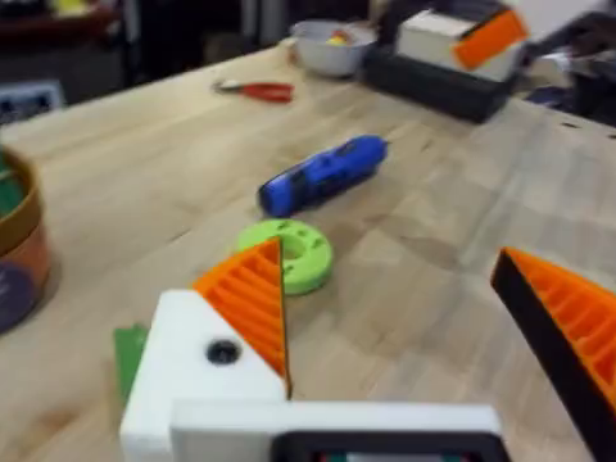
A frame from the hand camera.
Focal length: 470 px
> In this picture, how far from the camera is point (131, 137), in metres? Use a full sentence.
Point (131, 137) appears at a camera distance of 0.60 metres.
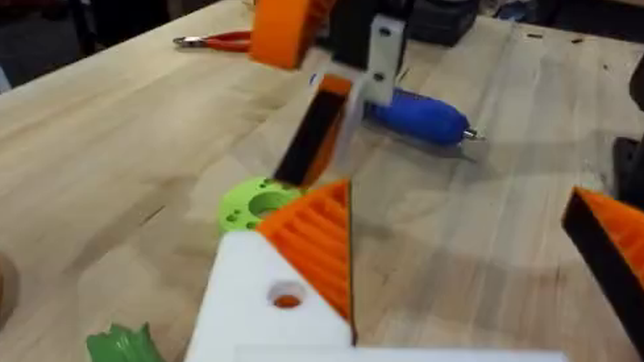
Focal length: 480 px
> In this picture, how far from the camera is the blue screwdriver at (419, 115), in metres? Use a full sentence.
The blue screwdriver at (419, 115) appears at a camera distance of 0.52 metres.
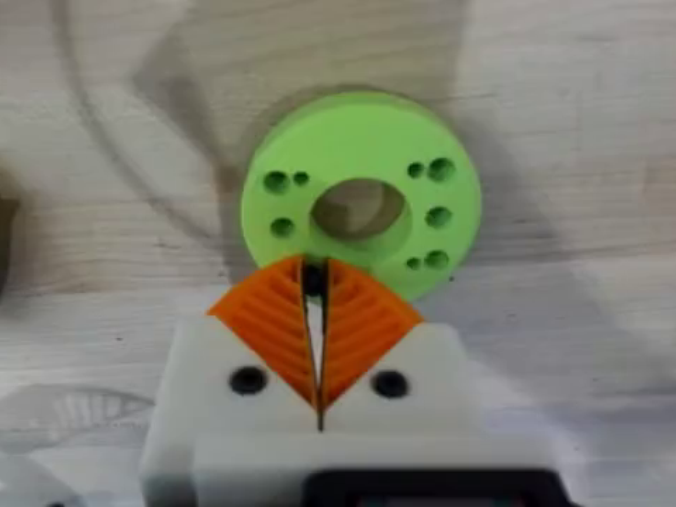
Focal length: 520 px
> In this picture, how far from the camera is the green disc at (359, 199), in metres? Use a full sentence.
The green disc at (359, 199) appears at a camera distance of 0.21 metres.
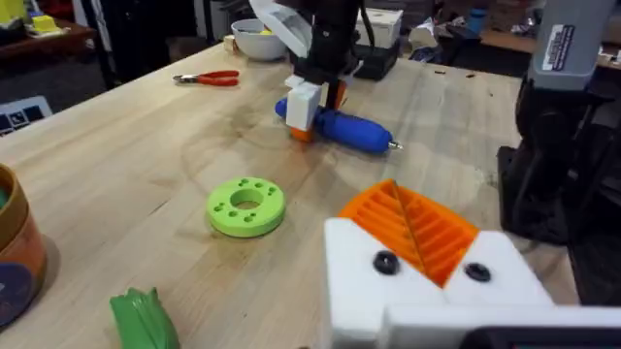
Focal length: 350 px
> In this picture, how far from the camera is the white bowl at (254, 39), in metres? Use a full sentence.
The white bowl at (254, 39) appears at a camera distance of 0.80 metres.
